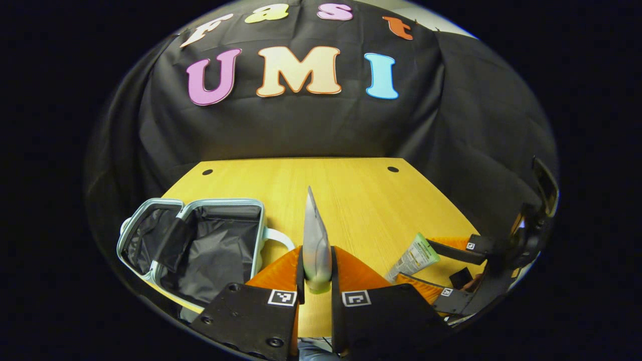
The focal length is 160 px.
Prompt: How much further from the lens than the pale tube @ x=316, y=245 is the wooden table @ x=361, y=200 in centimetres?
Response: 38.2

Prompt: Distance from camera: which is greater, the point at x=292, y=298 or the suitcase @ x=200, y=245?
Response: suitcase @ x=200, y=245

Prompt: Checking: how far is the point at x=287, y=126 from my camera right now in centimetres?
Response: 63.3

Prompt: Would you say the point at x=216, y=241 or the point at x=234, y=124 is farther from the camera?
Response: point at x=234, y=124

Prompt: How far is the point at x=186, y=155 away from the suitcase @ x=200, y=245 in centimetres?
Response: 68.6

Prompt: how far away is the point at x=308, y=63 from the camera in this shot
Report lengths in centimetres.
Response: 46.9

Prompt: What's the camera's distance to the point at x=186, y=155 in centimetres?
Response: 64.7

Prompt: Guess how far the point at x=247, y=118 is from the lens. Report lengths in centimetres.
Response: 58.5

